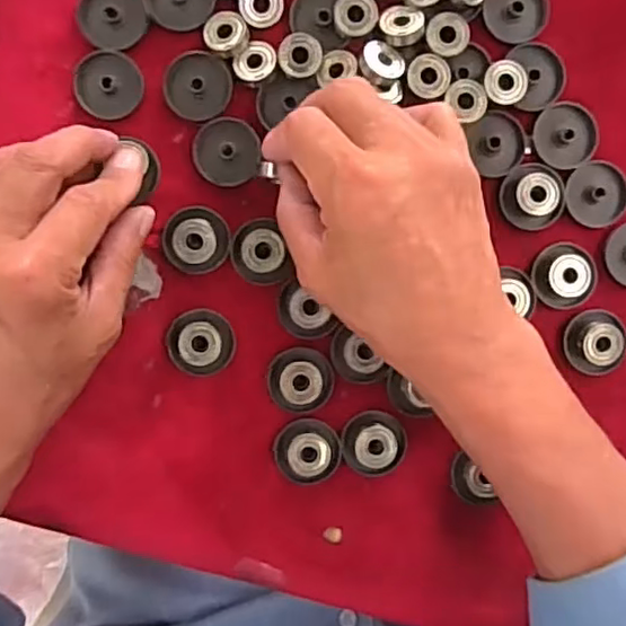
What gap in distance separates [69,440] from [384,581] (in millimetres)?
181

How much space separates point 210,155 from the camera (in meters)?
0.345

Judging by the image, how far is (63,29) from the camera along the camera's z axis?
0.344m

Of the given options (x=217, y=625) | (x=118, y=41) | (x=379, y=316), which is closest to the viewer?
(x=379, y=316)

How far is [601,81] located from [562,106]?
25 mm

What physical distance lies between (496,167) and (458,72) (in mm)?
51

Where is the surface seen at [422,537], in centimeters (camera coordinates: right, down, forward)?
(5.8, 11.9, 37.0)

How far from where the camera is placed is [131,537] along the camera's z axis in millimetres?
354

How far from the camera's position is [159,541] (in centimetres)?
35.4

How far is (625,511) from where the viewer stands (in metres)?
0.281

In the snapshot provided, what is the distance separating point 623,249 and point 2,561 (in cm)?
105.2

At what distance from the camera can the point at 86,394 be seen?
35.4 cm

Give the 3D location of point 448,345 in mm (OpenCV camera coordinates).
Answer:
(53, 13, 274)

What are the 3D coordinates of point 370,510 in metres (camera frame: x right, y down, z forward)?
(0.030, 0.104, 0.366)

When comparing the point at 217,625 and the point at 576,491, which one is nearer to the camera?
the point at 576,491

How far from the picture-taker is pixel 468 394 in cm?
27.8

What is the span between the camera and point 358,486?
1.195 feet

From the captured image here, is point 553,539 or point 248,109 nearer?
point 553,539

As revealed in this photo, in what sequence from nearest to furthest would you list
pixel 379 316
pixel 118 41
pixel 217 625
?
pixel 379 316, pixel 118 41, pixel 217 625

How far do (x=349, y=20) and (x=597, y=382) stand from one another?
22.3 cm

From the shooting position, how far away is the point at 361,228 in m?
0.257

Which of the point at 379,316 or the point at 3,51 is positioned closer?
the point at 379,316

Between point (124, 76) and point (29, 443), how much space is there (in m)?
0.181
